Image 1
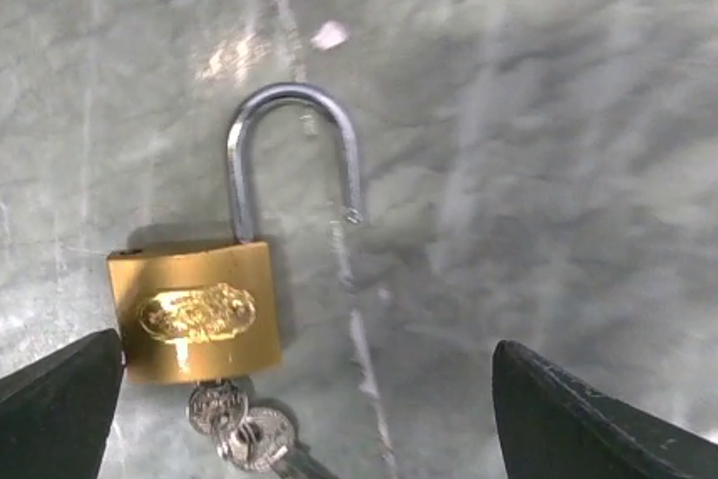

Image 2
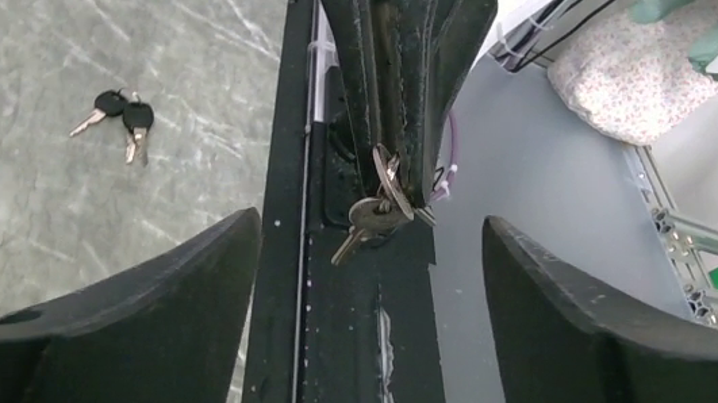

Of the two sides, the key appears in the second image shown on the left.
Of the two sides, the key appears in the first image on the left.
